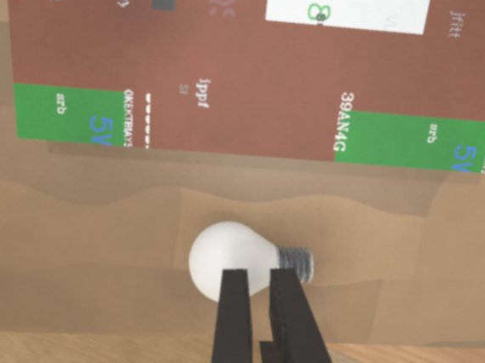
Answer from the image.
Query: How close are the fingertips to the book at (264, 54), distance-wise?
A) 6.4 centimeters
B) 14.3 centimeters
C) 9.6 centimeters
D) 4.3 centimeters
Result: C
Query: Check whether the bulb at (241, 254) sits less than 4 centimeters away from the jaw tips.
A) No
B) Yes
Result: B
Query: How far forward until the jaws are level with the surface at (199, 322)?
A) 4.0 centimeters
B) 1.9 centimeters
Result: A
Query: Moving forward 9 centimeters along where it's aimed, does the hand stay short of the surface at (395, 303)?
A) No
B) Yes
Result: A
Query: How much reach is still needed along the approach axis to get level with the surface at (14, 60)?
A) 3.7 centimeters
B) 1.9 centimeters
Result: B
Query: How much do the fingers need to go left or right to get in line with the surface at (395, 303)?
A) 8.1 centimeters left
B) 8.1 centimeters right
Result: B
